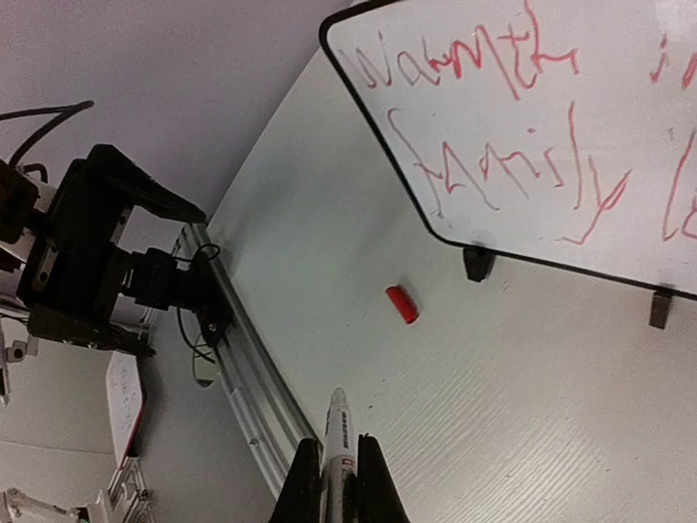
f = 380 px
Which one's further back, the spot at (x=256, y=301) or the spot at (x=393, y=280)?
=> the spot at (x=256, y=301)
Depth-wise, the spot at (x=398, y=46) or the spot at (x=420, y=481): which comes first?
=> the spot at (x=398, y=46)
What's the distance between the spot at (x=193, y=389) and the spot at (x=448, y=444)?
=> 467 millimeters
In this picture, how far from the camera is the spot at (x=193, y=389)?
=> 589 millimeters
